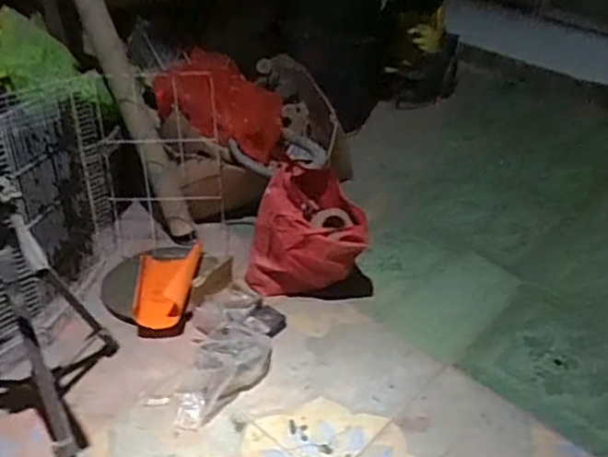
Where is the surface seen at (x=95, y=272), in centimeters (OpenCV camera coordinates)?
(-50.6, 10.6, 151.7)

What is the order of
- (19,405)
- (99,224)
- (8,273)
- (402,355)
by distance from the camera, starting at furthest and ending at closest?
(99,224) → (402,355) → (19,405) → (8,273)

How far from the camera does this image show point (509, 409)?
4.174 ft

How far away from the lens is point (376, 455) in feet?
3.862

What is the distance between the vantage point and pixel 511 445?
1195mm

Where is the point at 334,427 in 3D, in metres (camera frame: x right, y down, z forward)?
(0.060, 0.388, 1.220)

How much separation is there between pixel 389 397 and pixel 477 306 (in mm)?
349

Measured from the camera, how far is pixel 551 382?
1.342 meters

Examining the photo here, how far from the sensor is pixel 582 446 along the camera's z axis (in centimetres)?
121.2

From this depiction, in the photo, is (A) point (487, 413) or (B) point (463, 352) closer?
(A) point (487, 413)

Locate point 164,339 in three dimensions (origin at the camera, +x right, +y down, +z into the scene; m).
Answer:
(-0.307, 0.244, 1.377)

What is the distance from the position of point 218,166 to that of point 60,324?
0.522m

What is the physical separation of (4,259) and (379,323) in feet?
2.631

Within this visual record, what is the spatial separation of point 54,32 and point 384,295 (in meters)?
1.102

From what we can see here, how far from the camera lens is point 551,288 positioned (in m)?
1.540

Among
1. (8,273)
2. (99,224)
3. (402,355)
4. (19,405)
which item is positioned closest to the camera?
(8,273)

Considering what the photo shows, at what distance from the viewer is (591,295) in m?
1.517

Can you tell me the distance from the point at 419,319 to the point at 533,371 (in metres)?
0.269

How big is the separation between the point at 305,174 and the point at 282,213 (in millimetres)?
101

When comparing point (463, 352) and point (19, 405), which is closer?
point (19, 405)

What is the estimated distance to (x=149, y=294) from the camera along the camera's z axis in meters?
1.400

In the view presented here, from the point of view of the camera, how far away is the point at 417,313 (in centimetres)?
146.4
